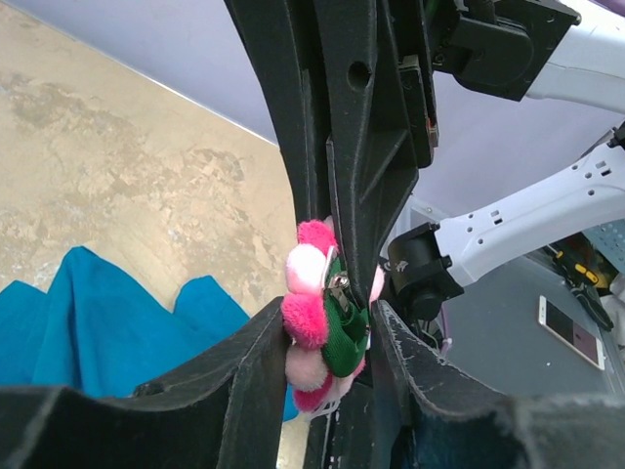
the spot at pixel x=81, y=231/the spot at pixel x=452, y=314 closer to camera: The spot at pixel x=81, y=231.
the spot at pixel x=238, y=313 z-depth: 457 mm.
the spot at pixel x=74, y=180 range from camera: 485 mm.
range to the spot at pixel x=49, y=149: 494 mm.
